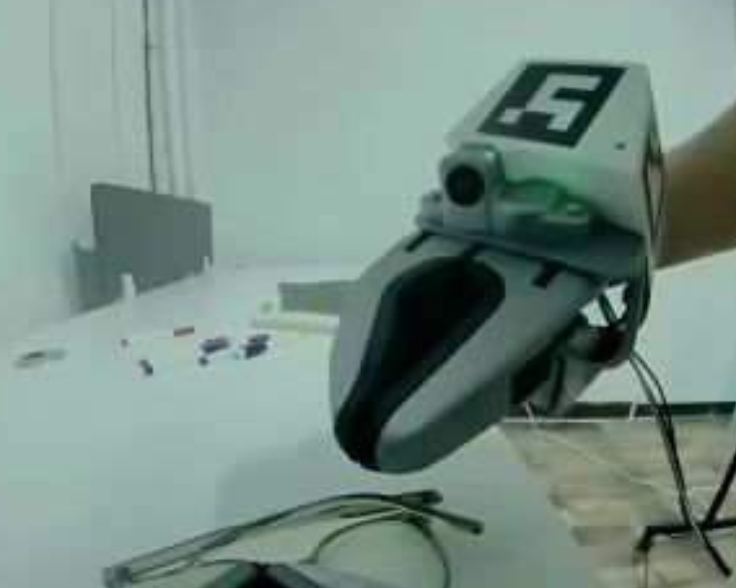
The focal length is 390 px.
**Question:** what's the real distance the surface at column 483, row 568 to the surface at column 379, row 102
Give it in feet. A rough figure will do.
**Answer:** 6

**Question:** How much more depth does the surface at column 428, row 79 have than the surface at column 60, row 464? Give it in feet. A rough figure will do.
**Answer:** 5

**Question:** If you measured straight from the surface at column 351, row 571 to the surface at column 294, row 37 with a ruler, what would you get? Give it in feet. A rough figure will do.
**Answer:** 6

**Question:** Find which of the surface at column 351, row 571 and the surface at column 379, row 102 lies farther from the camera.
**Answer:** surface at column 379, row 102

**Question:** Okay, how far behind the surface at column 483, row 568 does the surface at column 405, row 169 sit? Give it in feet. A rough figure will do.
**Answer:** 5

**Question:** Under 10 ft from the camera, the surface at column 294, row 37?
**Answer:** yes

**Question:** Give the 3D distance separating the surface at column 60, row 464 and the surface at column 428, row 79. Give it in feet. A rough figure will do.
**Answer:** 6

